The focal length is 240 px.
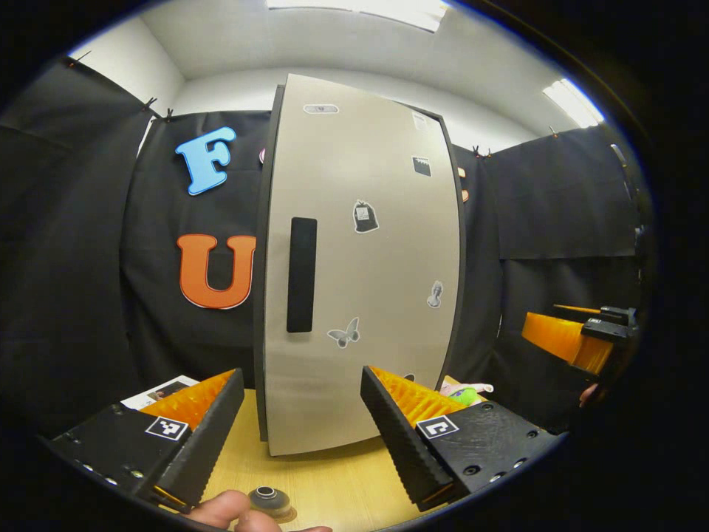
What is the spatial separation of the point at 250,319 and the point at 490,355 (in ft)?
3.644

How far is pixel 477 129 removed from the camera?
95.0cm

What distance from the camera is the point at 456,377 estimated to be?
0.966 meters

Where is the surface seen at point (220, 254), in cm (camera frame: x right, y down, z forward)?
(-44.4, -4.6, 69.7)

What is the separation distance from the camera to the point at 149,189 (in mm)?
601

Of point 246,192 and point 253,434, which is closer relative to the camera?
point 253,434

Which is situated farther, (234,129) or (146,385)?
(234,129)

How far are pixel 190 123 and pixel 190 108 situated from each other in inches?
5.65

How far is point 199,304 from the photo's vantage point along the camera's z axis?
65.6 cm

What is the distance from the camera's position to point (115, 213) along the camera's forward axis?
0.485 meters

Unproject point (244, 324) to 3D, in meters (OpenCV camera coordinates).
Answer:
(-0.362, 0.223, 0.704)

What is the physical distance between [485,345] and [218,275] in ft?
3.923

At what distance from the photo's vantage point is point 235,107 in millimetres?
746

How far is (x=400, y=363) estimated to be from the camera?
0.338m

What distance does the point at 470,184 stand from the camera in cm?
98.8

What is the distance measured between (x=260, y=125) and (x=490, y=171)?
1.085 meters

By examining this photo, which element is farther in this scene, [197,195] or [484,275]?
[484,275]

